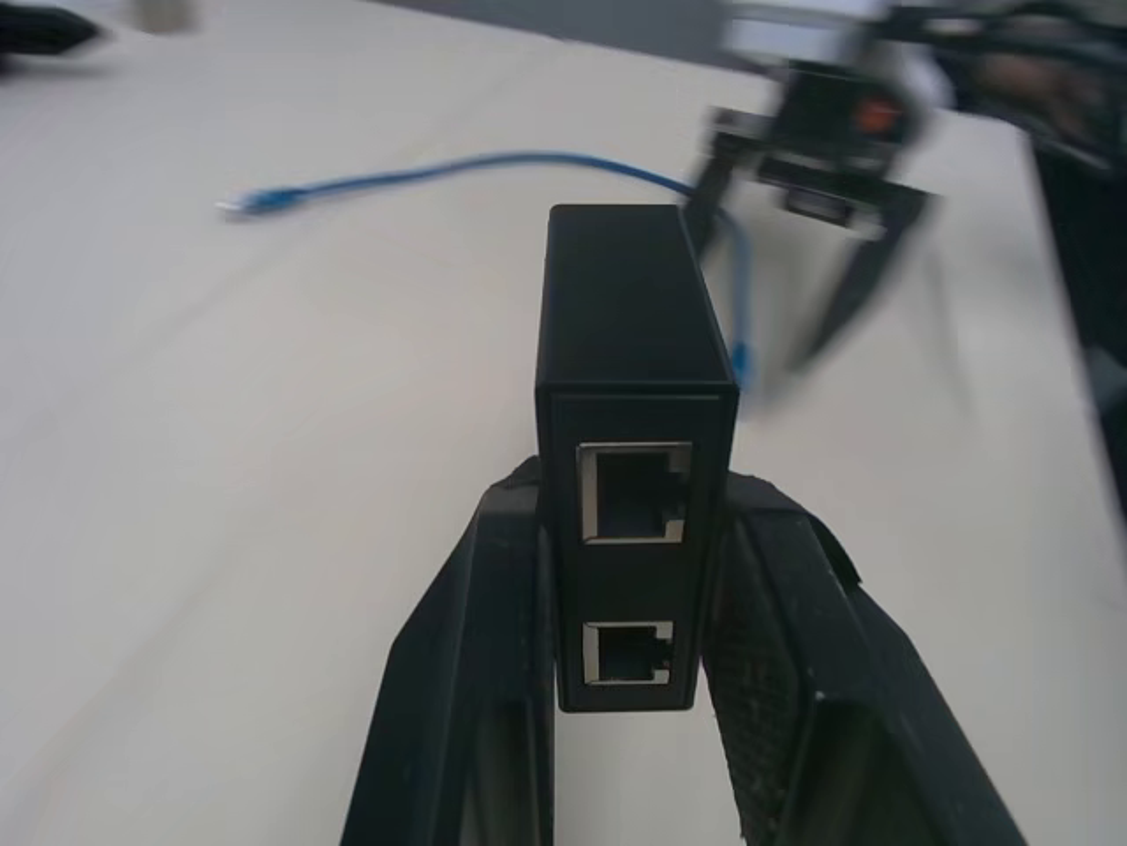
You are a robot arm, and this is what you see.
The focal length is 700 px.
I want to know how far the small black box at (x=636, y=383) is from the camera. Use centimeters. About 7.1 cm.
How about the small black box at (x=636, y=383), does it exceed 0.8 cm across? Yep.
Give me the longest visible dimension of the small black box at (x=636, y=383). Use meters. About 0.072 m.
